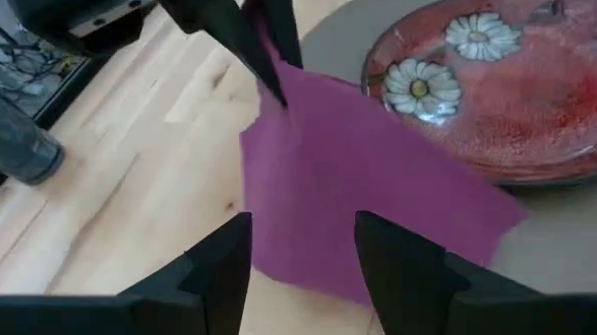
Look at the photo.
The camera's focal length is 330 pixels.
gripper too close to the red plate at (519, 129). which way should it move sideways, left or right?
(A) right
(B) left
(B) left
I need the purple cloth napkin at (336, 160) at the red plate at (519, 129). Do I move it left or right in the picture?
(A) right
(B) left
(A) right
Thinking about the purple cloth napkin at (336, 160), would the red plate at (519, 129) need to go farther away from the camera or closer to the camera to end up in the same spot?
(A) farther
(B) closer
(B) closer
